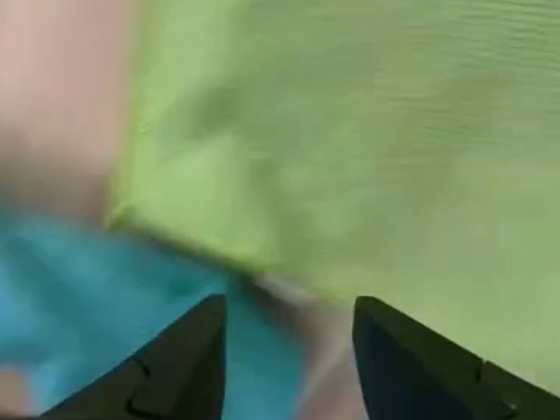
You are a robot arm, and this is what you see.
So the gripper's too far from the green towel at (441,123) — which way should it move in the image, up or down? Answer: Up
To sit in the horizontal centre of the image, should the green towel at (441,123) move right or left? Answer: Left
If the gripper travels 1 cm the way it's pointing, do its fingertips pass the point level with the green towel at (441,123)? Answer: No
